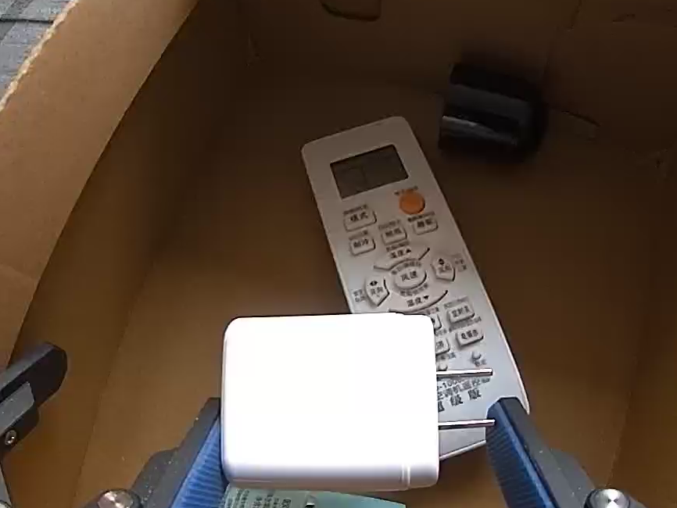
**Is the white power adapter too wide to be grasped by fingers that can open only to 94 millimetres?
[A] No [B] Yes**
[A]

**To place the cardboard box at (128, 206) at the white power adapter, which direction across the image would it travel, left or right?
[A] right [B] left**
[A]

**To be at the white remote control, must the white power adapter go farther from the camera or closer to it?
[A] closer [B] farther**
[B]

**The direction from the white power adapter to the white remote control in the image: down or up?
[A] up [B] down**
[A]

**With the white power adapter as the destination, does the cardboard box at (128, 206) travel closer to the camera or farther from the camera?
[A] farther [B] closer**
[B]

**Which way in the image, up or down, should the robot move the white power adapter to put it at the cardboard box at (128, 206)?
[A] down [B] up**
[B]

